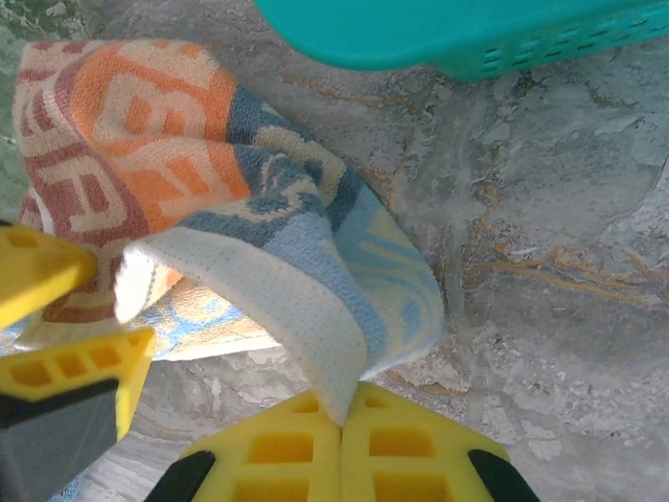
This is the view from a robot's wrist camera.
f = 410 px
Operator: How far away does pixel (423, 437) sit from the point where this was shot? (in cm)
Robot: Pixel (423, 437) sits about 7.0 cm away.
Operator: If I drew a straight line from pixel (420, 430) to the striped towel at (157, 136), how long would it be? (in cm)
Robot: 15.5 cm
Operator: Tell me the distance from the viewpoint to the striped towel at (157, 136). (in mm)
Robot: The camera is 169 mm from the striped towel at (157, 136).
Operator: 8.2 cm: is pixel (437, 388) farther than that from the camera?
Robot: yep
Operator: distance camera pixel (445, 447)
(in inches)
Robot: I'd estimate 2.5 in.
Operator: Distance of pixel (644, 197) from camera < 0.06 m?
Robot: nope
